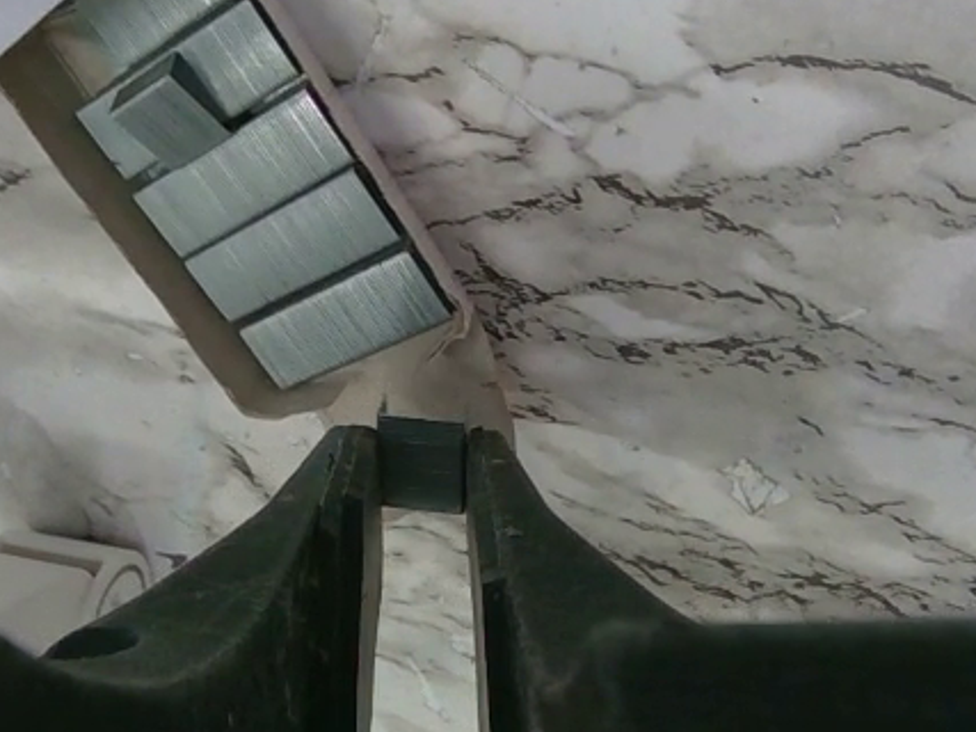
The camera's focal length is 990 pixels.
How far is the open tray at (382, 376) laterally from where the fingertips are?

left by 0.7 cm

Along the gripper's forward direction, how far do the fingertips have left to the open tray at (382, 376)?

1.3 cm

